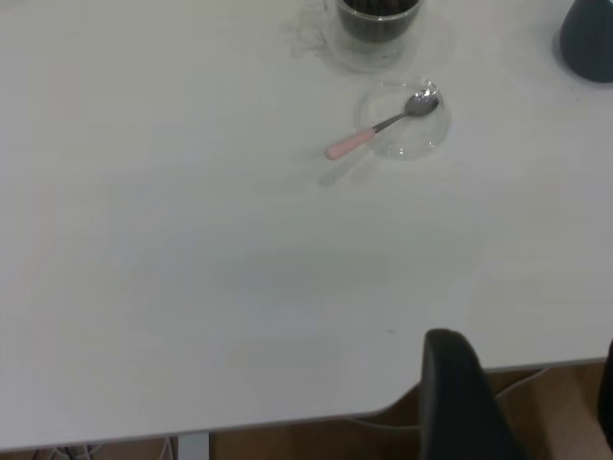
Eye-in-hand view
> Find the distance between the point at <179, 65> and the camera. (in millimetres)
Approximately 590 millimetres.
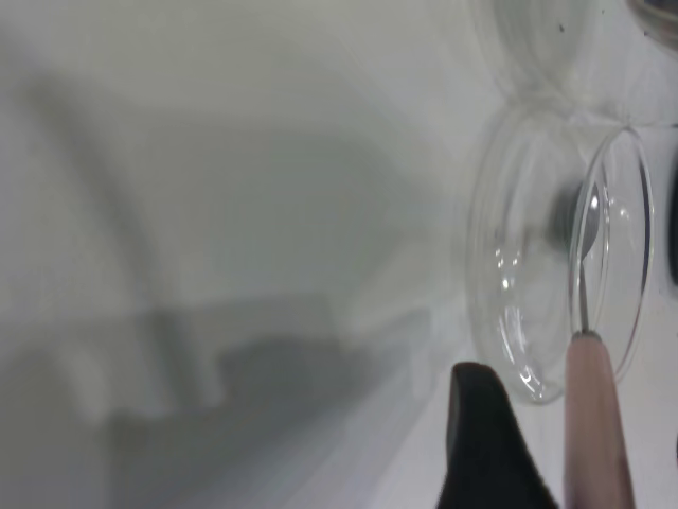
> Find the distance between the point at <475, 442> and the camera. (in millimetres)
Approximately 94 millimetres.
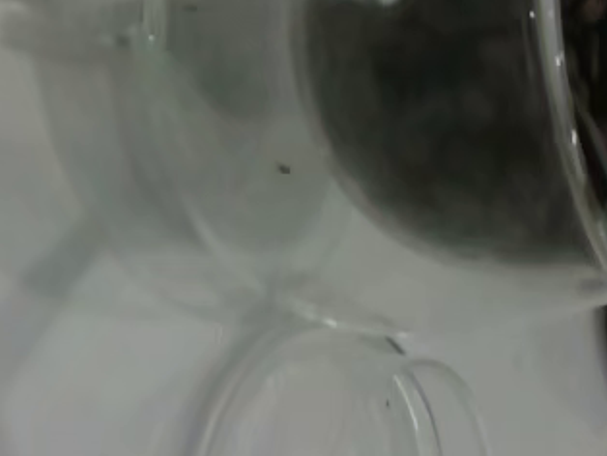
> Find the distance between the point at <277, 399> and the camera. (in millimetres)
Approximately 232 millimetres.
